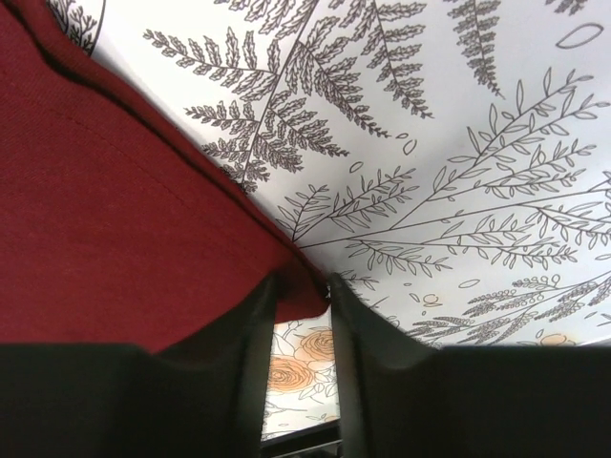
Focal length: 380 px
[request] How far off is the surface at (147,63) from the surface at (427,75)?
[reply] about 7.3 centimetres
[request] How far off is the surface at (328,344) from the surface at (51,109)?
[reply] about 14.5 centimetres
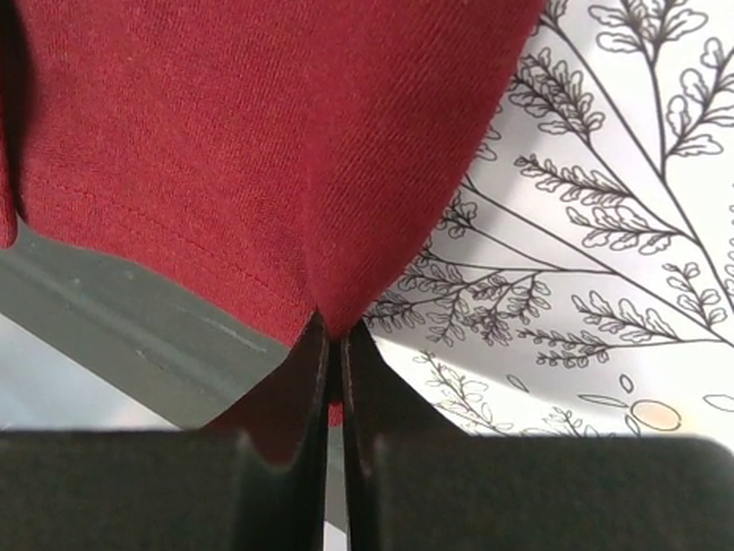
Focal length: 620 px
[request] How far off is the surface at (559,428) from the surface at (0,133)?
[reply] about 15.5 centimetres
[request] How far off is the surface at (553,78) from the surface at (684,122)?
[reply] about 1.8 centimetres
